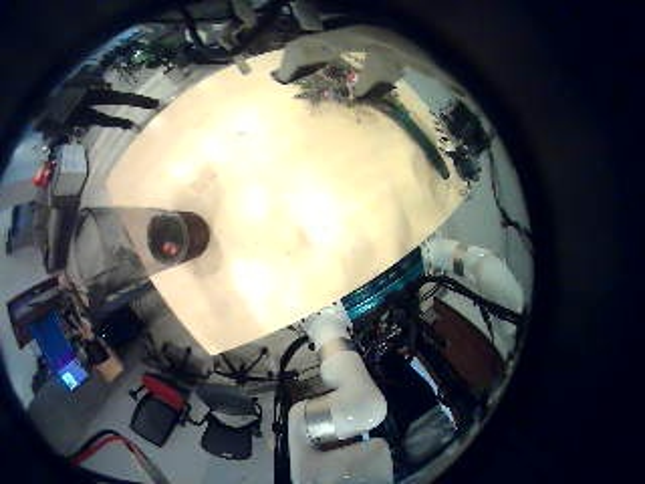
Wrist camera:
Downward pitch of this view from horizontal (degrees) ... 73
